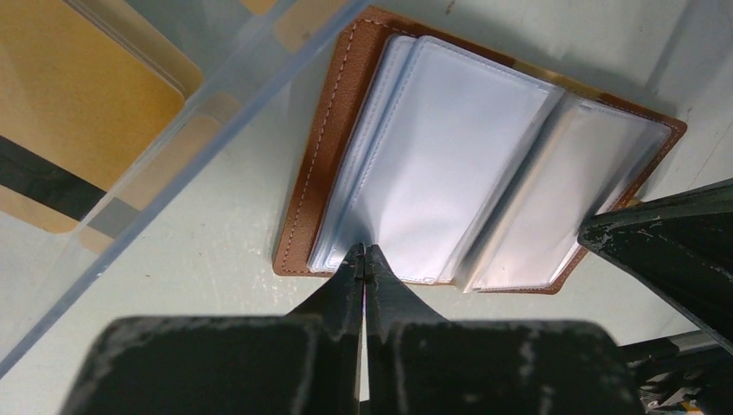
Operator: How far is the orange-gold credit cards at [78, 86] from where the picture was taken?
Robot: 8.3 cm or so.
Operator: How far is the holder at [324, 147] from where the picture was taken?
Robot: 12.5 cm or so.
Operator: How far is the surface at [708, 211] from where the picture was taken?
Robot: 12.9 cm or so.
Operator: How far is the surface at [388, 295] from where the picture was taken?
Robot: 9.4 cm or so.
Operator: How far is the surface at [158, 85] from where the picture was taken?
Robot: 8.8 cm or so.
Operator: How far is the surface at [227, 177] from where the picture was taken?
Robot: 12.5 cm or so.
